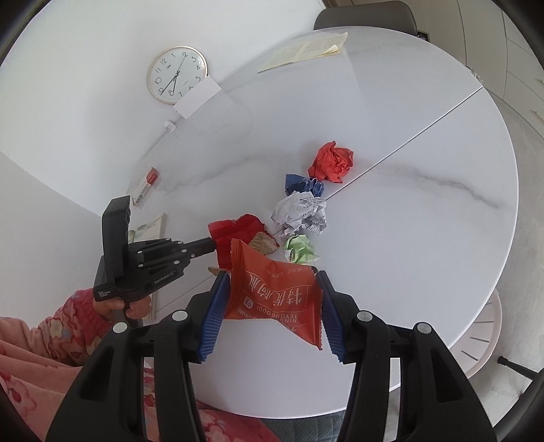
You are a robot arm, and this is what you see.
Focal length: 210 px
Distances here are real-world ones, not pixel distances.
The spot at 395,112 from the spot at 169,339, distance? Tell me briefly.

Around 38.7 cm.

which is deeper the spot at 177,124 or the spot at 355,209
Answer in a sentence.

The spot at 177,124 is further.

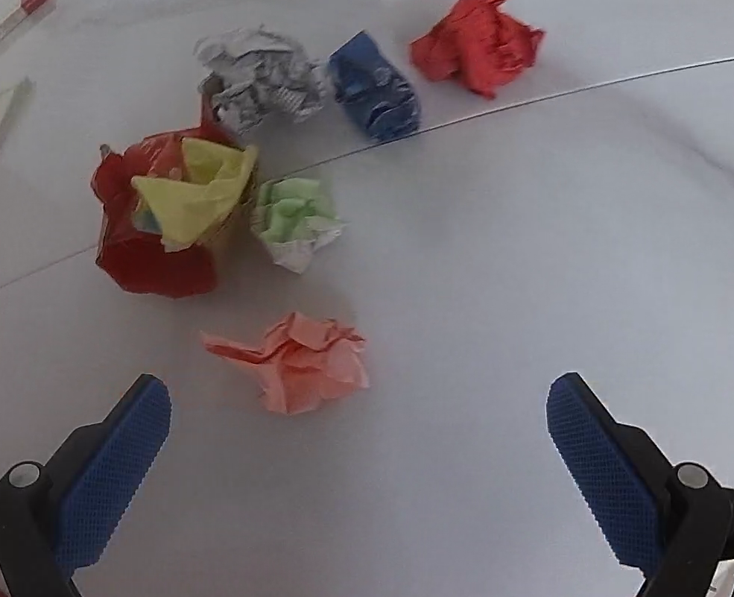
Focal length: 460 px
The spot at 199,563 from the spot at 344,559, distance? Tell me briefly.

Around 6.3 cm.

which is deeper the spot at 107,62 or the spot at 398,580
Answer in a sentence.

The spot at 107,62 is further.

